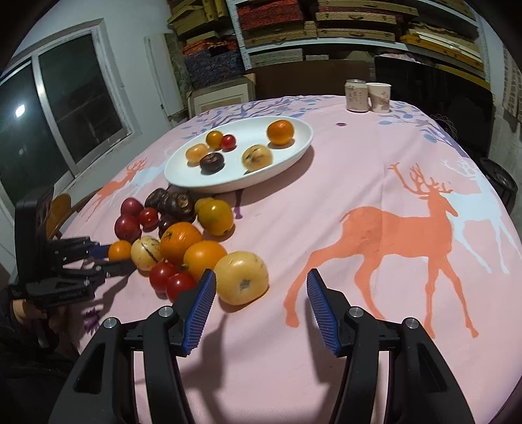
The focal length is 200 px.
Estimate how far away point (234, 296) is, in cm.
14.0
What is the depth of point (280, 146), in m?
0.327
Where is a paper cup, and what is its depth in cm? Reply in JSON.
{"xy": [379, 97], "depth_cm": 39.5}
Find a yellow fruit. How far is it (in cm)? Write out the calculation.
Position in the image: (241, 277)
Endpoints: (237, 250), (245, 305)
Apparent size = sqrt((245 - 237)^2 + (305 - 250)^2) = 56 px
Physical size ≈ 4.3 cm
Depth = focal length * physical size / apparent size = 200 * 4.3 / 56 = 15.4 cm
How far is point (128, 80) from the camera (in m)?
0.964
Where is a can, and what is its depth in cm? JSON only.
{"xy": [356, 96], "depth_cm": 41.5}
